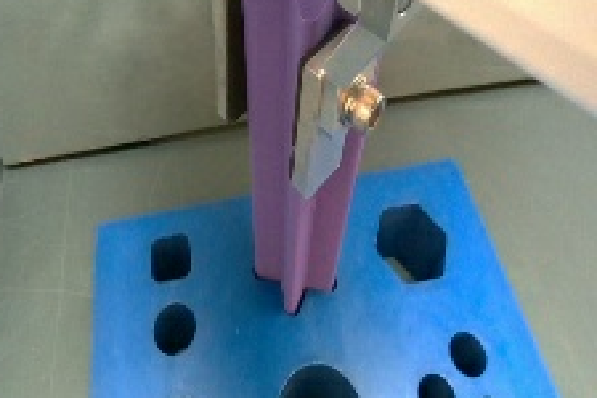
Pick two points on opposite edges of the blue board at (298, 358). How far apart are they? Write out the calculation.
Actual size ≈ 23.1 cm
Endpoints: (94, 358), (539, 358)
Size in the image = 539 − 94 = 445 px
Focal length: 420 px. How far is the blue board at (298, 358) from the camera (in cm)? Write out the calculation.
Distance = focal length × actual size ÷ size in the image = 420 × 23.1 ÷ 445 = 21.8 cm
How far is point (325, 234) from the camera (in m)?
0.19
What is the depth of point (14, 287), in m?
0.29
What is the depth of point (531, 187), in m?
0.32
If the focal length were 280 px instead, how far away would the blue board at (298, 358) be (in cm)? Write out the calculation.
Distance = focal length × actual size ÷ size in the image = 280 × 23.1 ÷ 445 = 14.5 cm
